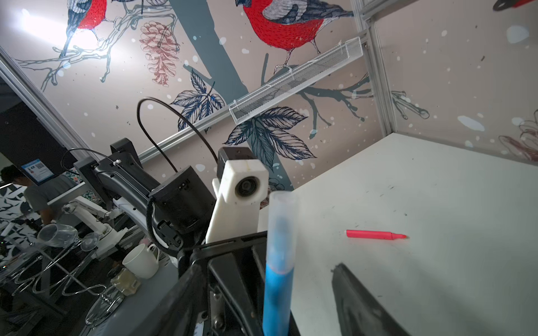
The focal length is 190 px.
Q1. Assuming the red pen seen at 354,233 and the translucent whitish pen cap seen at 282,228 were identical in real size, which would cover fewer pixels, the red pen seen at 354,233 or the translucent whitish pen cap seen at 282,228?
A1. the red pen

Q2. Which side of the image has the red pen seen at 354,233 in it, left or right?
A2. right

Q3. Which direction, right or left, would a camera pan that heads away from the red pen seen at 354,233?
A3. left

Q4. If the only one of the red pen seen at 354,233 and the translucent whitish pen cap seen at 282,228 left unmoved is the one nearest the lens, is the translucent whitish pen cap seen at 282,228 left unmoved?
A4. yes

